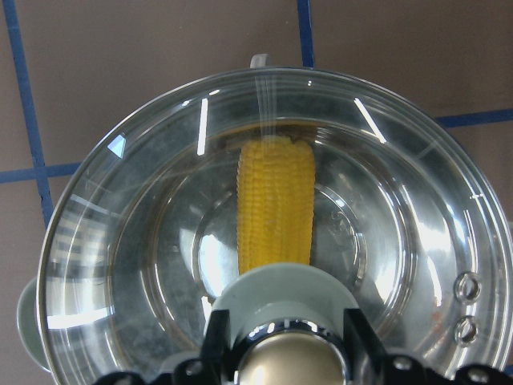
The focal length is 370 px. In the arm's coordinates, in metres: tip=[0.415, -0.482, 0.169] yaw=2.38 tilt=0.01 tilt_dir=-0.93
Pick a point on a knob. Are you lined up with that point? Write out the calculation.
Knob: at (292, 362)
Spot straight below the gripper: (286, 329)
Gap right in the image: about 0.000 m
Gap up in the image: about 0.001 m
Image right, in the arm's axes = (cos(yaw), sin(yaw)) = (cos(2.38), sin(2.38)) = (-0.724, 0.690)
Image up, in the arm's axes = (-sin(yaw), cos(yaw)) = (-0.690, -0.724)
Move = gap right * image right + gap up * image up = 0.000 * (-0.724, 0.690) + 0.001 * (-0.690, -0.724) = (-0.001, -0.001) m
New position = tip + move = (0.415, -0.482) + (-0.001, -0.001) = (0.414, -0.483) m
Length of the move = sqrt((-0.001)^2 + (-0.001)^2) = 0.001 m
Lined up (within 0.02 m)? 0.001 < 0.02, so yes
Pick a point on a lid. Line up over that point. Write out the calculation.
Lid: at (144, 241)
Spot straight below the gripper: (286, 329)
Gap right in the image: about -0.087 m
Gap up in the image: about 0.020 m
Image right, in the arm's axes = (cos(yaw), sin(yaw)) = (cos(2.38), sin(2.38)) = (-0.724, 0.690)
Image up, in the arm's axes = (-sin(yaw), cos(yaw)) = (-0.690, -0.724)
Move = gap right * image right + gap up * image up = -0.087 * (-0.724, 0.690) + 0.020 * (-0.690, -0.724) = (0.049, -0.075) m
New position = tip + move = (0.415, -0.482) + (0.049, -0.075) = (0.464, -0.557) m
Length of the move = sqrt(0.049^2 + (-0.075)^2) = 0.090 m
Lined up before the move (within 0.02 m)? 0.090 >= 0.02, so no
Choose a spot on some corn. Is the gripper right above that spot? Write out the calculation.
Corn: at (276, 200)
Spot straight below the gripper: (286, 329)
Gap right in the image: about -0.001 m
Gap up in the image: about 0.047 m
Image right, in the arm's axes = (cos(yaw), sin(yaw)) = (cos(2.38), sin(2.38)) = (-0.724, 0.690)
Image up, in the arm's axes = (-sin(yaw), cos(yaw)) = (-0.690, -0.724)
Move = gap right * image right + gap up * image up = -0.001 * (-0.724, 0.690) + 0.047 * (-0.690, -0.724) = (-0.032, -0.035) m
New position = tip + move = (0.415, -0.482) + (-0.032, -0.035) = (0.383, -0.517) m
Length of the move = sqrt((-0.032)^2 + (-0.035)^2) = 0.047 m
Lined up (within 0.02 m)? 0.047 >= 0.02, so no
